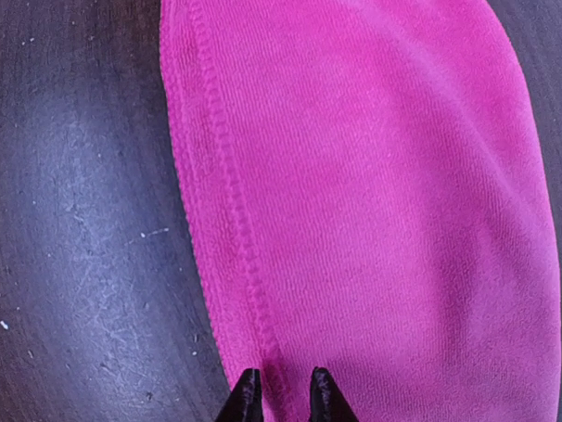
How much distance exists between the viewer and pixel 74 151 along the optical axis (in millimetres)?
103

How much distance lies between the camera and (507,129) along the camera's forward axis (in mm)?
98

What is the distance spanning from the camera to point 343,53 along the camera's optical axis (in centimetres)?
9.9

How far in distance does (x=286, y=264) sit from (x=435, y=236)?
0.167 feet

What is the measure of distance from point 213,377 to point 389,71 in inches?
4.99

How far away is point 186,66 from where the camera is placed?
10.1 cm

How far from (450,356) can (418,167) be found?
6.9cm

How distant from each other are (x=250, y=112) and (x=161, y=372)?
9.9 cm

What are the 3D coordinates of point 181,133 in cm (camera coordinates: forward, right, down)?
(10.2, -3.4, -2.7)

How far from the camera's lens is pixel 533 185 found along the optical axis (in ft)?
0.32

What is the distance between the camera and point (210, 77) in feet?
0.32

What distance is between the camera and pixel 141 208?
4.08 inches

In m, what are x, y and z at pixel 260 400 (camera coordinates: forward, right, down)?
(0.082, -0.006, 0.056)

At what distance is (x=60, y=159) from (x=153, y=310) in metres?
0.07

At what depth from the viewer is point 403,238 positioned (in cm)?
9.6

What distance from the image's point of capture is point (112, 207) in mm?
103

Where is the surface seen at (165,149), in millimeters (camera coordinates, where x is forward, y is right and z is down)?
(105, -41, -22)

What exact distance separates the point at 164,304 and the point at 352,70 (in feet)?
0.34
